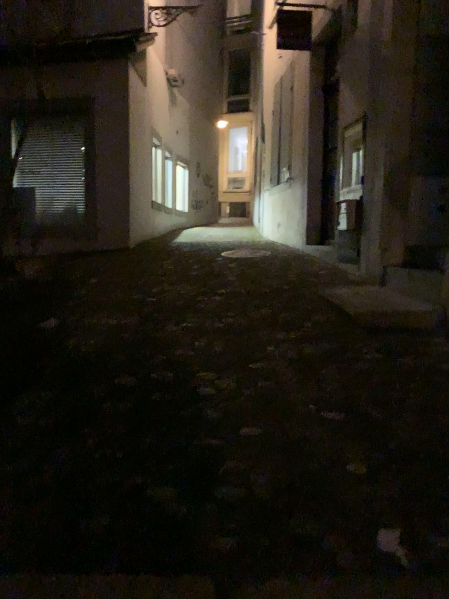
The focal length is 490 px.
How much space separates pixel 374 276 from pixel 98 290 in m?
2.54

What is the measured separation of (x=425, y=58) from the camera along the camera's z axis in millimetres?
4340

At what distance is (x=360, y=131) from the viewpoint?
15.8 feet

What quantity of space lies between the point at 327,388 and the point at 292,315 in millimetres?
1130

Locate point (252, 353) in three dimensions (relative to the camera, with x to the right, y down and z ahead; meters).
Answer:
(0.17, 0.36, 2.96)

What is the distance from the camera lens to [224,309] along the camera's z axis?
3.81m

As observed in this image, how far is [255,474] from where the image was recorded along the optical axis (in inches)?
73.9

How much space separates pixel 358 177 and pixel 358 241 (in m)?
0.63

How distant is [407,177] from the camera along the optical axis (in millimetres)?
4473

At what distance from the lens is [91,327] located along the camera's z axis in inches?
129

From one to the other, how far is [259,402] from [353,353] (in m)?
0.87

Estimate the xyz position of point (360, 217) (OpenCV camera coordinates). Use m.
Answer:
(1.36, -0.75, 4.92)

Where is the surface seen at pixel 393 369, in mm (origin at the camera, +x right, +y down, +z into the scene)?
(941, 426, 2750)

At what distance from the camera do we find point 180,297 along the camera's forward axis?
4.12 metres

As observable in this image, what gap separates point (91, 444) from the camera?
78.9 inches

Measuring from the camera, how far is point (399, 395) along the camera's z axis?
2.50 metres
